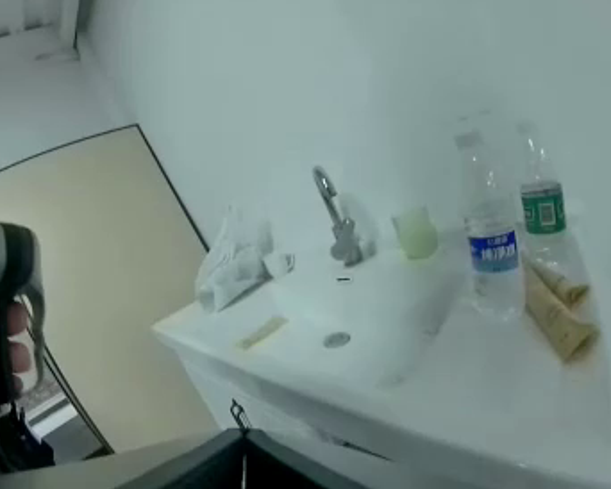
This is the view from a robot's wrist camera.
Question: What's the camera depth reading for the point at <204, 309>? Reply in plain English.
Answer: I'd say 77.3 centimeters.

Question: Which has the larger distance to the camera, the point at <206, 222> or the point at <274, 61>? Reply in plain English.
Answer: The point at <206, 222>, it's more distant.

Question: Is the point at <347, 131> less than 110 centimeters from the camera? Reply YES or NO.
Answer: YES

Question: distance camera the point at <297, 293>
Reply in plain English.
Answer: Somewhere near 78.7 centimeters.

